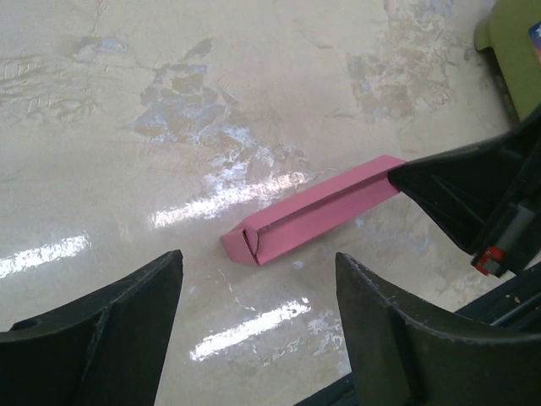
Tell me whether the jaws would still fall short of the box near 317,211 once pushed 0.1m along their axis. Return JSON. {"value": false}
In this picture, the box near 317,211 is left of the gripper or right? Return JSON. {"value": "right"}
